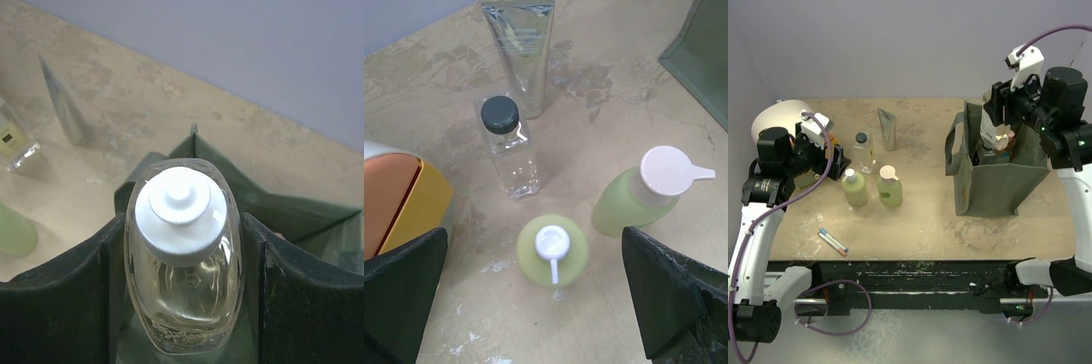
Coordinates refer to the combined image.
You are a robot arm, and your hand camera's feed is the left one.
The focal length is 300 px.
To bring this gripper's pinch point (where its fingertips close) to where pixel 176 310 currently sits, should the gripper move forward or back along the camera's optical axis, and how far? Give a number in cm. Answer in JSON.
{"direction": "back", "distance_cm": 2.9}

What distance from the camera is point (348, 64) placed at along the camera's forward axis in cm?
52.0

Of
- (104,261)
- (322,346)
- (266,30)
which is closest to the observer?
(322,346)

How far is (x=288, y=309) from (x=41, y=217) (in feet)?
1.85

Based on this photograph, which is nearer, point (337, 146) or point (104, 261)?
point (104, 261)

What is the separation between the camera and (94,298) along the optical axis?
0.281 ft

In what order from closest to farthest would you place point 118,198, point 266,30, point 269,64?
1. point 118,198
2. point 266,30
3. point 269,64

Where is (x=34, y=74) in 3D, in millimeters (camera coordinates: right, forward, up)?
(-330, 668, 240)

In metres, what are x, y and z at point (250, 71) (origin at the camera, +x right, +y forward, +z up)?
(0.145, 0.626, 0.232)

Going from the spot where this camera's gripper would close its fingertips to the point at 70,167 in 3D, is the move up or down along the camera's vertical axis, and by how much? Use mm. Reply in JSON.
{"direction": "up", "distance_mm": 46}

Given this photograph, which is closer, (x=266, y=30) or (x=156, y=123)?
(x=266, y=30)

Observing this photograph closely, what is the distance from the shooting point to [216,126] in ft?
2.17

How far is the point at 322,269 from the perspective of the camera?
7.8 centimetres

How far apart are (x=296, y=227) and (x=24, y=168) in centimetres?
51.0

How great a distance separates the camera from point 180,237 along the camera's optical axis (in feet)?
0.32

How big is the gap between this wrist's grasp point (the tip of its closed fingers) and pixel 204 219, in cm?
5.2

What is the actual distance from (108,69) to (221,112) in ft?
0.92

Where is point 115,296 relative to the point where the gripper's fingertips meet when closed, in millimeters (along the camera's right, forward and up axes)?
(-26, -40, -25)

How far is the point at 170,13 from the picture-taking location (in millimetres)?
596

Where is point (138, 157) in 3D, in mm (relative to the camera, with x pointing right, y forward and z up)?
(-90, 618, 51)

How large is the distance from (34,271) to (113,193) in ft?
1.69

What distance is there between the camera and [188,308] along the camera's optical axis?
120mm

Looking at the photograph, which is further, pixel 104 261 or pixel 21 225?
pixel 21 225

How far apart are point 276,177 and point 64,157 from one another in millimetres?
442

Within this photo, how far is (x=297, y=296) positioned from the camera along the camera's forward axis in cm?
6.9

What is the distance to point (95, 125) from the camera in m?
0.64

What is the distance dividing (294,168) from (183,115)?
269 millimetres
